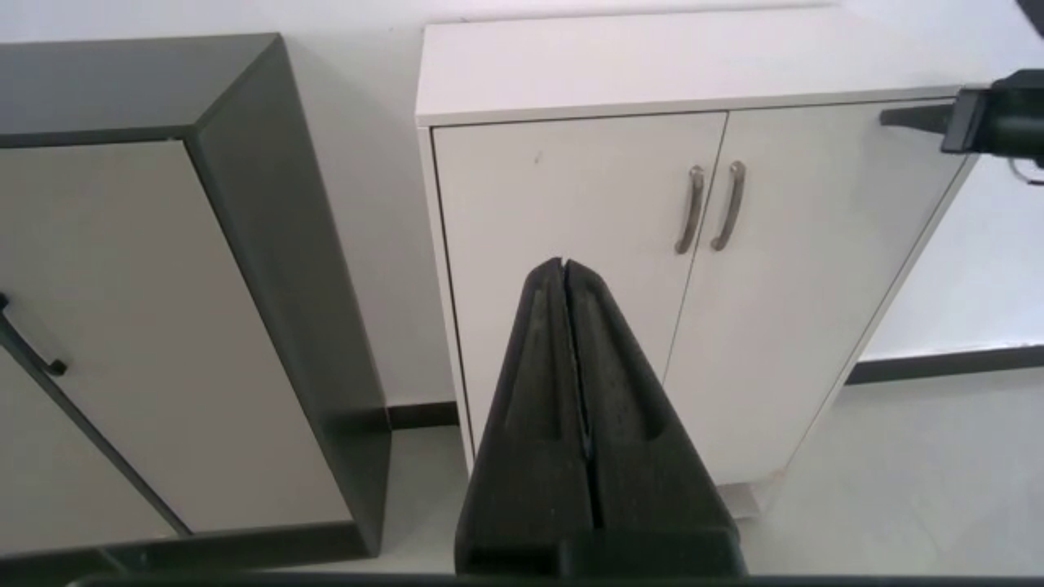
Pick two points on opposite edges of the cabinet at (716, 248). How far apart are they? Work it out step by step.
True span ≈ 51.9 cm
Endpoints: (435, 262), (927, 239)
Span in the image = √((927 - 435)² + (262 - 239)²) = 493 px
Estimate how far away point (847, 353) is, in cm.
67.9
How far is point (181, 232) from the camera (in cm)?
47.1
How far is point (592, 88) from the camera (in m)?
0.463
